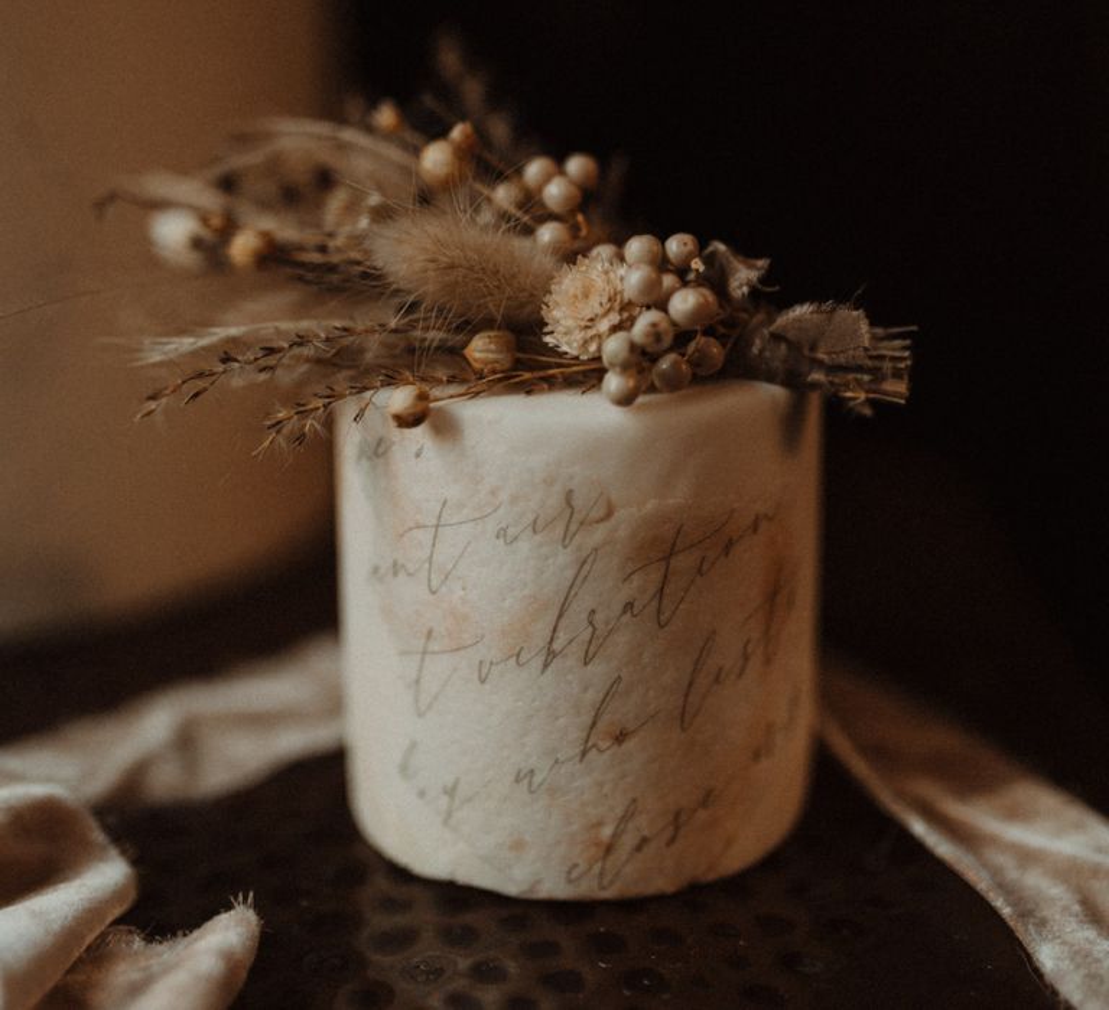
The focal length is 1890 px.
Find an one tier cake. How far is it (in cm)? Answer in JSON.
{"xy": [579, 637], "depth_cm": 40.8}
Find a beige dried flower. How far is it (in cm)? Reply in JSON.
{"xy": [586, 306], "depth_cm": 40.1}
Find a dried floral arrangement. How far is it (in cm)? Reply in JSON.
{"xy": [474, 276], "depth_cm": 41.4}
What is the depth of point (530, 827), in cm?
42.1
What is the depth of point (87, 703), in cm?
52.6
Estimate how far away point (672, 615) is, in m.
0.410
